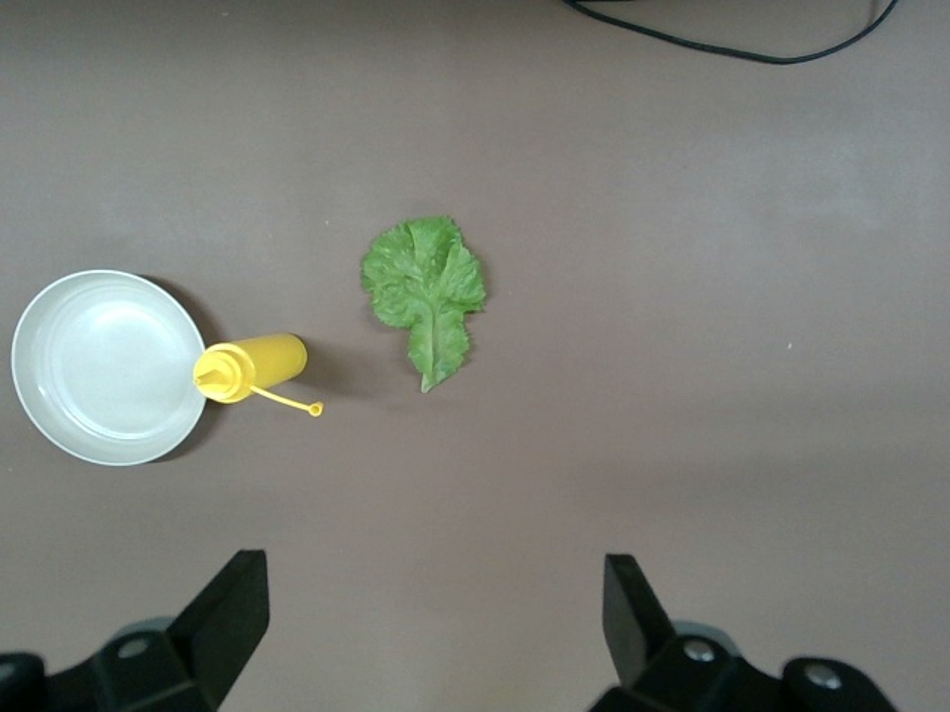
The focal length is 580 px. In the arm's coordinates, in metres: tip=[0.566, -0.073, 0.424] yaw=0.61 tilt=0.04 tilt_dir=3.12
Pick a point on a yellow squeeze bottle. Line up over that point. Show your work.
Yellow squeeze bottle: pixel (235, 370)
Spot straight below the gripper: (476, 376)
Offset right in the image: about -0.183 m
Offset up in the image: about 0.026 m
Image right, in the arm's axes = (cos(yaw), sin(yaw)) = (cos(0.61), sin(0.61)) = (0.820, 0.573)
Image up, in the arm's axes = (-sin(yaw), cos(yaw)) = (-0.573, 0.820)
Move = offset right * image right + offset up * image up = -0.183 * (0.820, 0.573) + 0.026 * (-0.573, 0.820) = (-0.165, -0.084) m
New position = tip + move = (0.566, -0.073) + (-0.165, -0.084) = (0.401, -0.157) m
Length of the move = sqrt((-0.165)^2 + (-0.084)^2) = 0.185 m
Lined up before the move (within 0.02 m)? 0.185 >= 0.02, so no
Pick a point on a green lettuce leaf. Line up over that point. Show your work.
Green lettuce leaf: pixel (423, 282)
Spot straight below the gripper: (476, 376)
Offset right in the image: about -0.051 m
Offset up in the image: about 0.097 m
Image right, in the arm's axes = (cos(yaw), sin(yaw)) = (cos(0.61), sin(0.61)) = (0.820, 0.573)
Image up, in the arm's axes = (-sin(yaw), cos(yaw)) = (-0.573, 0.820)
Move = offset right * image right + offset up * image up = -0.051 * (0.820, 0.573) + 0.097 * (-0.573, 0.820) = (-0.097, 0.050) m
New position = tip + move = (0.566, -0.073) + (-0.097, 0.050) = (0.469, -0.023) m
Length of the move = sqrt((-0.097)^2 + 0.050^2) = 0.109 m
Lined up before the move (within 0.02 m)? 0.109 >= 0.02, so no
